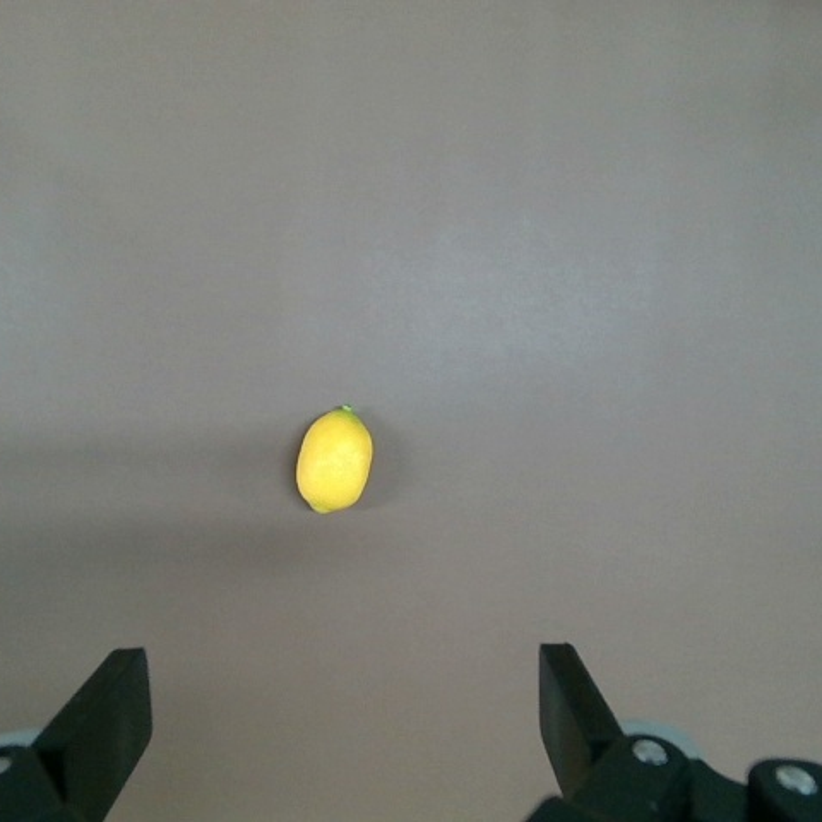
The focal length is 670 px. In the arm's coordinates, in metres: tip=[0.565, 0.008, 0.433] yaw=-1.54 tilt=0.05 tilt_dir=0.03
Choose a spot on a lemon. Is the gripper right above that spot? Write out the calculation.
Lemon: pixel (338, 449)
Where the gripper would land: (372, 456)
Error right in the picture ≈ -0.028 m
Error up in the picture ≈ 0.008 m
Picture right, in the arm's axes = (cos(yaw), sin(yaw)) = (cos(-1.54), sin(-1.54)) = (0.031, -1.000)
Picture up, in the arm's axes = (-sin(yaw), cos(yaw)) = (1.000, 0.031)
Move = error right * picture right + error up * picture up = -0.028 * (0.031, -1.000) + 0.008 * (1.000, 0.031) = (0.007, 0.028) m
Target = tip + move = (0.565, 0.008) + (0.007, 0.028) = (0.572, 0.036) m
Length of the move = sqrt(0.007^2 + 0.028^2) = 0.029 m
Lined up (within 0.02 m)? 0.029 >= 0.02, so no
